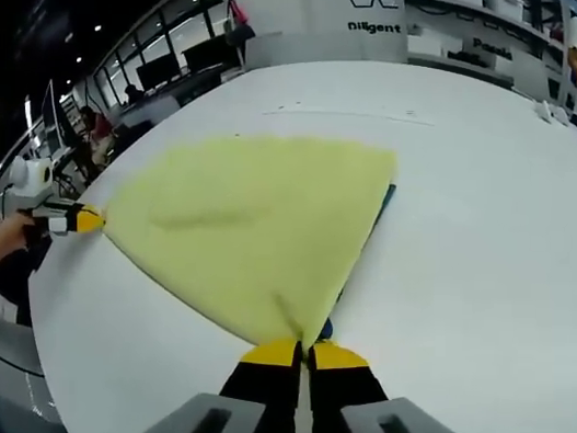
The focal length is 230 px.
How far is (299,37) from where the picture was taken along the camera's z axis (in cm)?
84.1

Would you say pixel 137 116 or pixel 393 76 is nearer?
pixel 393 76

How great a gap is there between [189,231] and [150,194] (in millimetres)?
131

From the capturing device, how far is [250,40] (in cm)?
181.7

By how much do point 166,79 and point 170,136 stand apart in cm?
261.6

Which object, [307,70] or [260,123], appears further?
[307,70]

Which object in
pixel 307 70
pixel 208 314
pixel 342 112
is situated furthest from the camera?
pixel 307 70

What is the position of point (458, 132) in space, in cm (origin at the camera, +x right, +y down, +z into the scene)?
(24.5, -13.1, 25.6)

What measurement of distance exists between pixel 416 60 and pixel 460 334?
204.8 cm

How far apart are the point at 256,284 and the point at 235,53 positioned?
272.4cm

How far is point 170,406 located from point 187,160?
0.310 metres

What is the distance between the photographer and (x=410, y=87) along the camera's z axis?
16.63 inches

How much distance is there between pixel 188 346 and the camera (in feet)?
0.434

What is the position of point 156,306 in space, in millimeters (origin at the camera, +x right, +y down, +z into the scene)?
(-113, 73, 160)

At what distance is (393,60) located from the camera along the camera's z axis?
65.54 inches

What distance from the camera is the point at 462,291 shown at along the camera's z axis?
0.117 meters

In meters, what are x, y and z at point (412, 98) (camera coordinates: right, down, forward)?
(0.237, -0.239, 0.364)

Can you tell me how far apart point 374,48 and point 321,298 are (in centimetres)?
241.9

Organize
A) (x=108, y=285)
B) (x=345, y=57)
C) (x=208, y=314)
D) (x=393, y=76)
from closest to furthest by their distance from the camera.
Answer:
(x=208, y=314) < (x=108, y=285) < (x=393, y=76) < (x=345, y=57)

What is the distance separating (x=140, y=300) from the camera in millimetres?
167

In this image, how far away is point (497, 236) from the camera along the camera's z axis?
13.6 cm

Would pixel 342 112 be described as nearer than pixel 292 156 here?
No

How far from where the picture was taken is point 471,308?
0.107m
